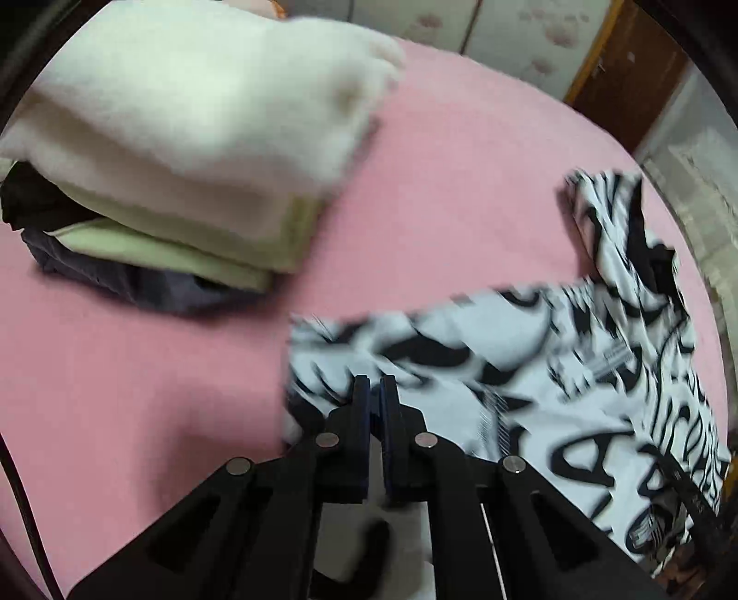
Question: Compute the depth of the black-and-white printed shirt seen at column 531, row 369 in camera coordinates.
Answer: 13.2 centimetres

Question: Compute the depth of point column 467, row 347 in camera coordinates.
Answer: 13.2 centimetres

Question: Compute the depth of point column 509, row 91 in camera coordinates.
Answer: 43.4 centimetres

